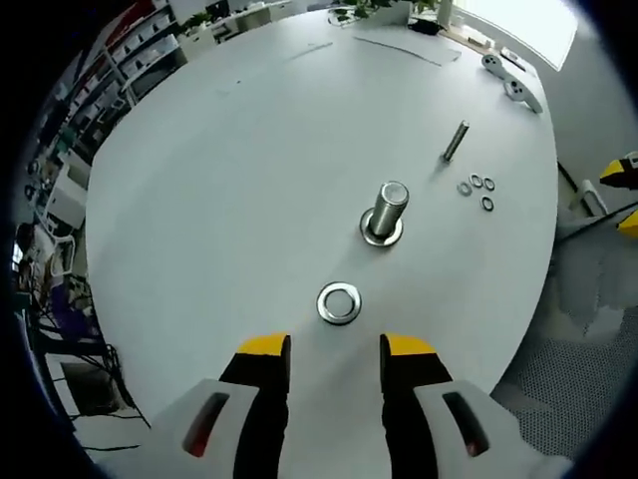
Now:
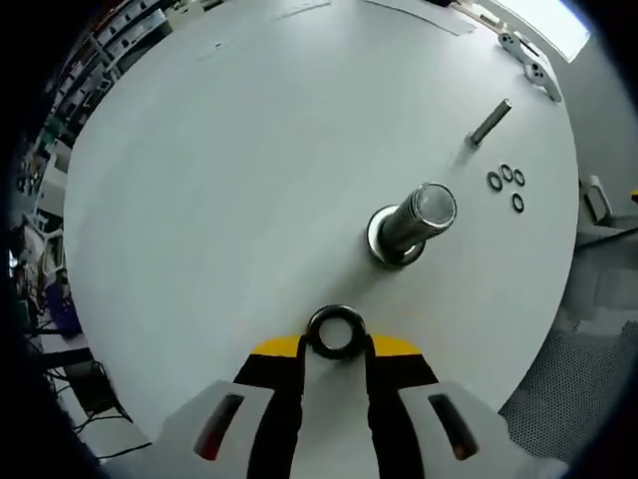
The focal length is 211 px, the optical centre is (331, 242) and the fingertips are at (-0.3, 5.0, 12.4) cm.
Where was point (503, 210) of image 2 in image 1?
[474, 210]
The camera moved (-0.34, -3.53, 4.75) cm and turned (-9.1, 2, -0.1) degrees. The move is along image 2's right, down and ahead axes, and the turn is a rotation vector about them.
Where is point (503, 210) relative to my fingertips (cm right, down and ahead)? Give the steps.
In image 1: (474, 210)
Lens distortion: too large to triangulate
Estimated depth ≈ 13.5 cm
Right of the camera ≈ 14.8 cm
Down from the camera ≈ -2.8 cm
Offset = (right, down, depth) - fingertips = (14.8, -2.8, 13.5) - (-0.3, 5.0, 12.4) = (15.1, -7.8, 1.1) cm
Would the fingertips close on that exact spot? no
